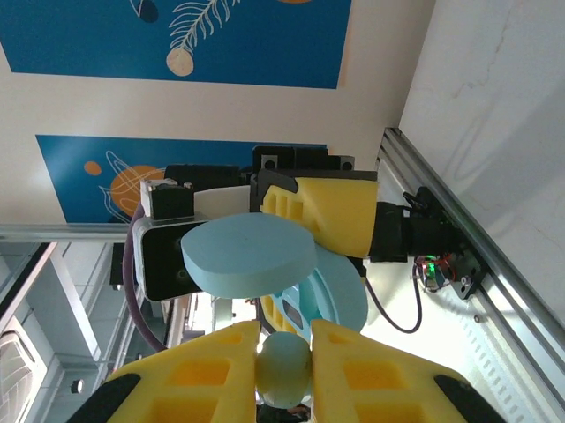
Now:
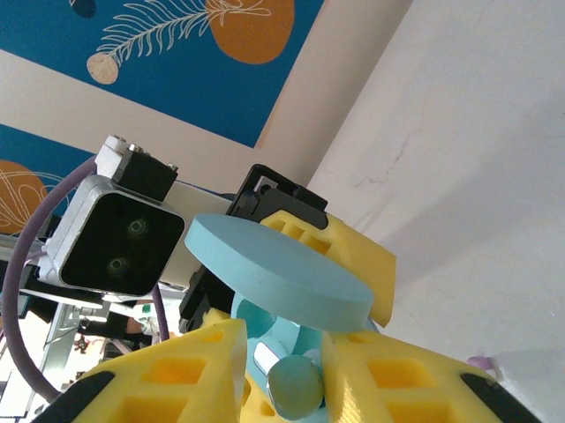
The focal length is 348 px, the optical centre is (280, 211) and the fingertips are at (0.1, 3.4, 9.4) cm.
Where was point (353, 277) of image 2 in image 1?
[309, 235]
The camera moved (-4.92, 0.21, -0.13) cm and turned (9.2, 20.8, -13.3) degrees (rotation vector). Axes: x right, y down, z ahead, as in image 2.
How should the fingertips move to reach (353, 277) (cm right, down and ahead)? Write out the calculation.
Same point in image 1: (309, 235)
Lens distortion: small
Without the rotation = (309, 235) rotated by (-9.2, -20.8, 13.3) degrees = (166, 286)
Disparity in x = 166 - 353 = -187 px
Pixels from centre = 166 - 280 = -114 px
Depth = (focal length * move right - pixels from centre * move ahead) / disparity = (348 * (-4.92) - (-114) * (-0.13)) / (-187) = (-1712.16 - 14.82) / (-187) = -1726.98 / (-187) = 9.2 cm
Right of the camera = (x - centre x) * depth / focal length = (353 - 280) * 9.2 / 348 = 1.9 cm
Down from the camera = (y - centre y) * depth / focal length = (277 - 211) * 9.2 / 348 = 1.7 cm
From the fingertips = (right, down, depth) - fingertips = (1.9, 1.7, 9.2) - (0.1, 3.4, 9.4) = (1.8, -1.7, -0.2) cm
Is that point where the fingertips would close? maybe
